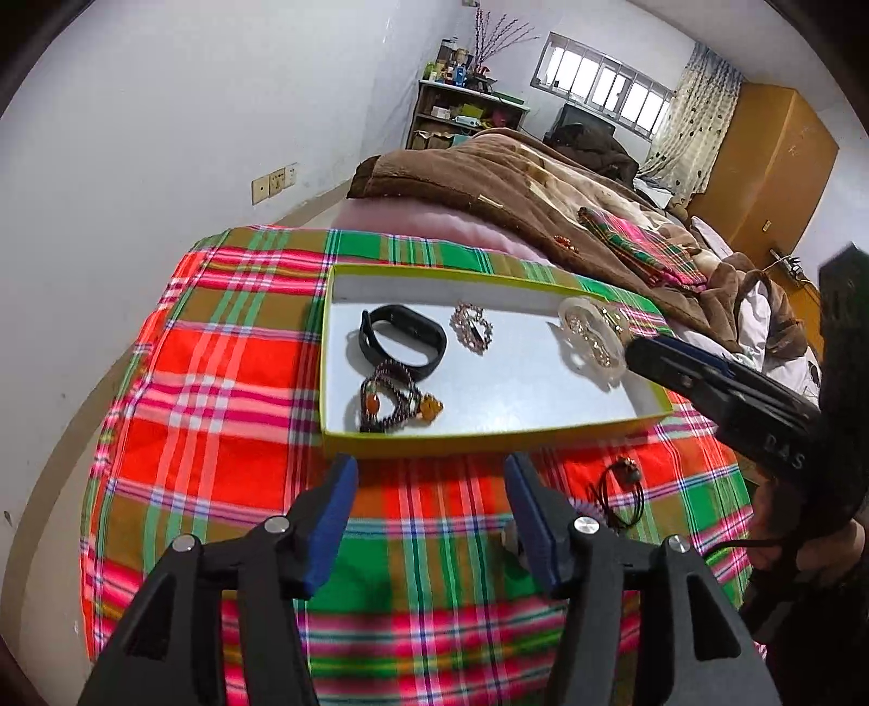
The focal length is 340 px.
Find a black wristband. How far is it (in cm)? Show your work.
Position in the image: (405, 320)
Opposite edges: (360, 325), (442, 356)
Size in pixels = sqrt((442 - 360)^2 + (356 - 325)^2) = 88 px
Physical size ≈ 6.5 cm
Distance from the camera = focal length * physical size / size in pixels = 340 * 6.5 / 88 = 25.1 cm
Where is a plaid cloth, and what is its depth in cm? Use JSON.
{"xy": [423, 613], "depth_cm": 14.1}
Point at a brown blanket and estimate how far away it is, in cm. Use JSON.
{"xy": [535, 182], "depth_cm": 68.3}
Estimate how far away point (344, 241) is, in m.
0.323
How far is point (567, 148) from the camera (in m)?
1.705
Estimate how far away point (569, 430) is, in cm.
20.2
